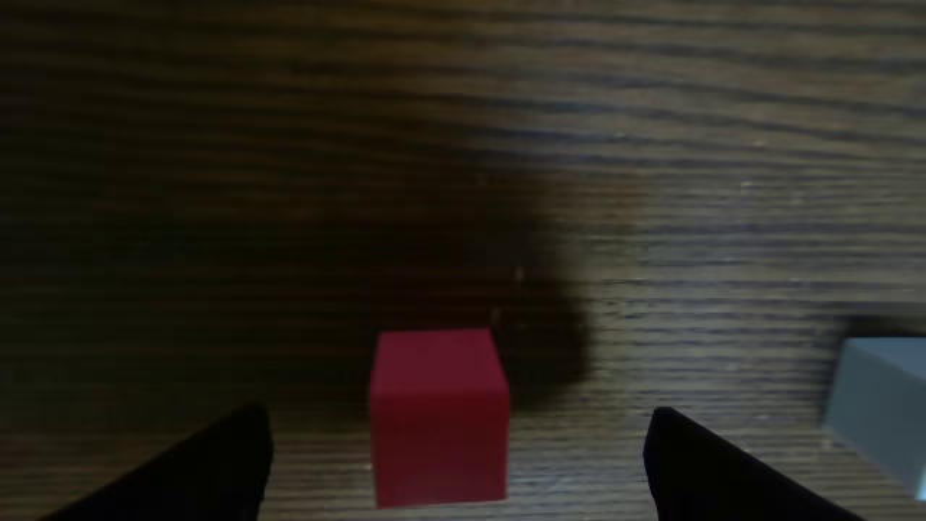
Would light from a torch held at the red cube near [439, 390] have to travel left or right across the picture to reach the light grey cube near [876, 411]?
Right
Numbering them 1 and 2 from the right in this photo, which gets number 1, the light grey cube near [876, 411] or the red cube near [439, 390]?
The light grey cube
